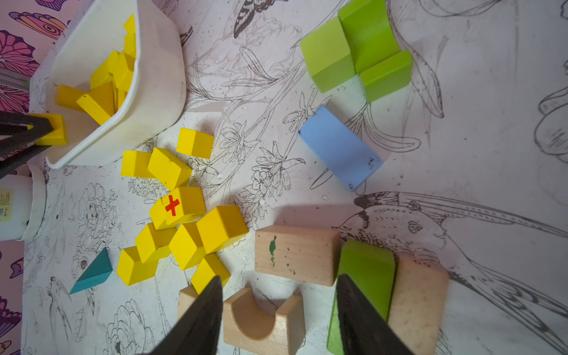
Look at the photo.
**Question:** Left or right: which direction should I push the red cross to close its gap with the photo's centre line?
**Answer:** right

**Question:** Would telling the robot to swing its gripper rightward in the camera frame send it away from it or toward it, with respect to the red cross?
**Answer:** away from it

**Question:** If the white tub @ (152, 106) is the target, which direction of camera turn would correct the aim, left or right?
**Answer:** left

